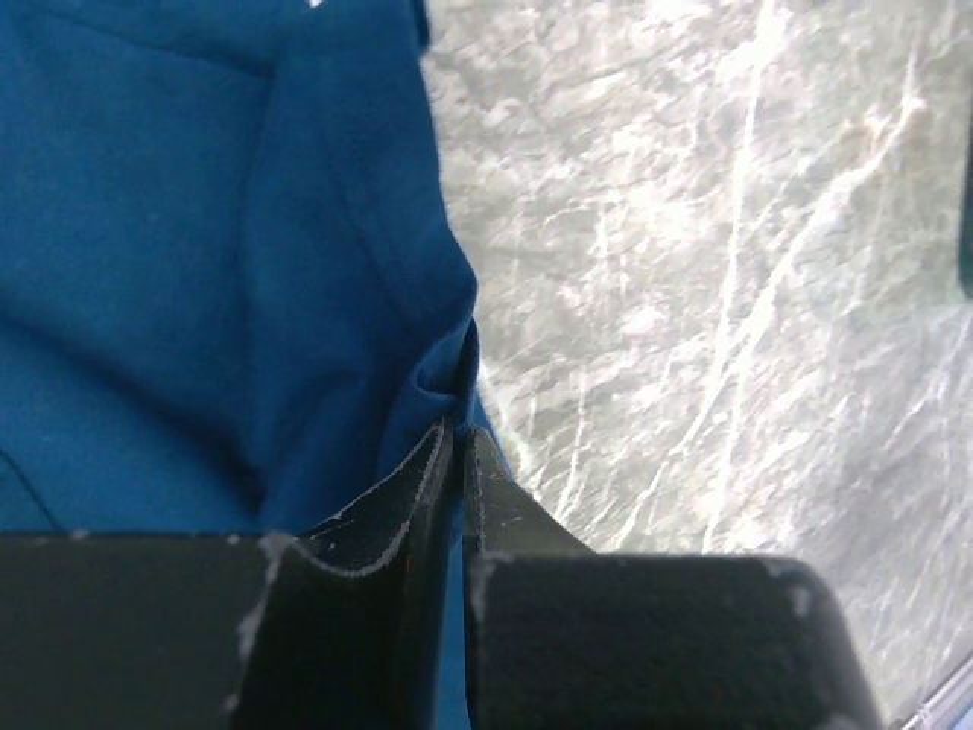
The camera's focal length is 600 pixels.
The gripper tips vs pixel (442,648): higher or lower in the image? Higher.
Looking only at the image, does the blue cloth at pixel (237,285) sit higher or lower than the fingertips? Higher.
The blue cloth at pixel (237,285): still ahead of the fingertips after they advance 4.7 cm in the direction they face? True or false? False.
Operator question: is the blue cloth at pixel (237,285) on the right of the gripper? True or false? False.
